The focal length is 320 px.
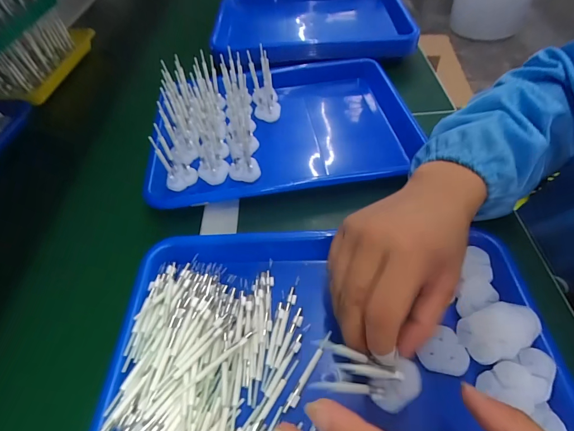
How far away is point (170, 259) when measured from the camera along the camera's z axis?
1.000 feet

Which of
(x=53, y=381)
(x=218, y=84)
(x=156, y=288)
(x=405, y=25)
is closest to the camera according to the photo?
(x=156, y=288)

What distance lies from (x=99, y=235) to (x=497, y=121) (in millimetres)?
770

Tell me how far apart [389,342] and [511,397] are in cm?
10.4

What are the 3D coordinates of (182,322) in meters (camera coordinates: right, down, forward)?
(-0.085, 0.087, 0.259)

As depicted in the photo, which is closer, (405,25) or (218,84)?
(218,84)

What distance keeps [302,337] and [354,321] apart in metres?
0.068

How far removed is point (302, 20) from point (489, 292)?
23.25 inches

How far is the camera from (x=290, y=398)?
0.786ft

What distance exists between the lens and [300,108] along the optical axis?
1.549 ft

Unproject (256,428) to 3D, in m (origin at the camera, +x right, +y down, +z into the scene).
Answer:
(-0.022, 0.154, 0.231)

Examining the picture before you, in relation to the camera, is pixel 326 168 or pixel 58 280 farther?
pixel 58 280

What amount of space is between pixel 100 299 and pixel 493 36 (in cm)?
274.1

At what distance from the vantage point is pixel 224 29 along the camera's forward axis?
0.681m

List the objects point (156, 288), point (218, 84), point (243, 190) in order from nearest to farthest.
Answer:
point (156, 288) → point (243, 190) → point (218, 84)

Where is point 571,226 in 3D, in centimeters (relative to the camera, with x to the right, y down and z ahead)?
(26.6, 1.0, 29.9)

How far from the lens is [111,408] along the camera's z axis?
224 mm

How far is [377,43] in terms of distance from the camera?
0.497m

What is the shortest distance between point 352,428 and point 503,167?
0.225m

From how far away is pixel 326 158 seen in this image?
389mm

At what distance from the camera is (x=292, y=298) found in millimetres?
290

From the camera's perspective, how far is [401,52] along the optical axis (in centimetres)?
51.2

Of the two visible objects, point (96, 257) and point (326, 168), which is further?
point (96, 257)
